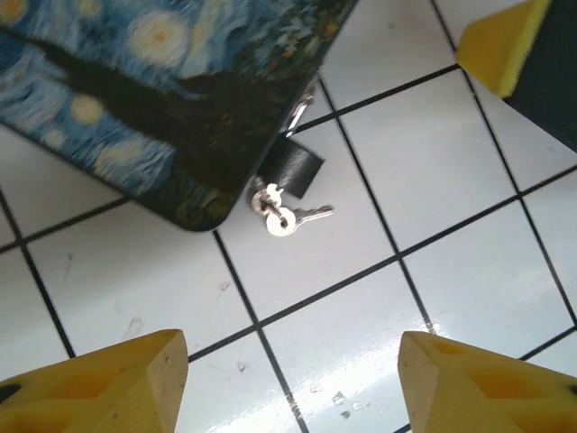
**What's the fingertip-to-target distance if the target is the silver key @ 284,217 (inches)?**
5.1

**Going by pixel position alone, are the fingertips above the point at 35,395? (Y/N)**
Y

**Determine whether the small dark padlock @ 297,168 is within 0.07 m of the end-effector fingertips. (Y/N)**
N

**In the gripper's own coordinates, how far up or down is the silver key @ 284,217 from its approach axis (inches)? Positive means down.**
1.0

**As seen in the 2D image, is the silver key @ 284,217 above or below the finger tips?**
above

